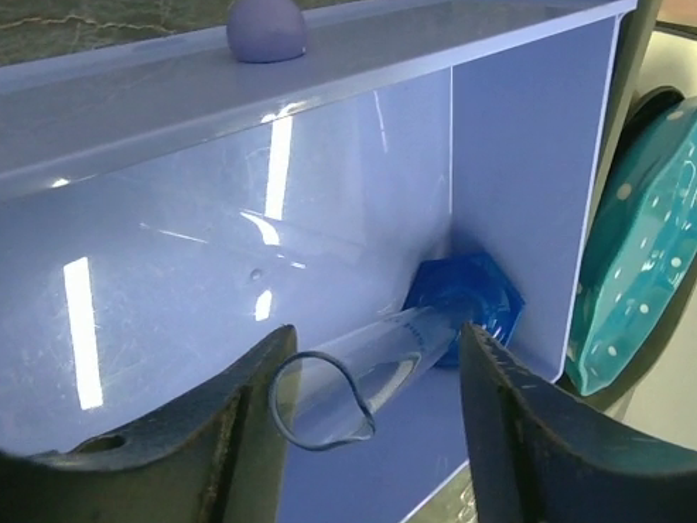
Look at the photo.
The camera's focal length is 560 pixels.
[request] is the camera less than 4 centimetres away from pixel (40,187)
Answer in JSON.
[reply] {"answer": false}
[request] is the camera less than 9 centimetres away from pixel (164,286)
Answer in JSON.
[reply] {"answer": false}
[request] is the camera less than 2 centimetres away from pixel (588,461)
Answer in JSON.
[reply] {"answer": false}
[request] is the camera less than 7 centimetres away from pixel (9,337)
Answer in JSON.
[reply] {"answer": false}
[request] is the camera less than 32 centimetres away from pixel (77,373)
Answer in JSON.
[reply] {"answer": true}
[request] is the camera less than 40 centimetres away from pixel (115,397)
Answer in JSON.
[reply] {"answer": true}
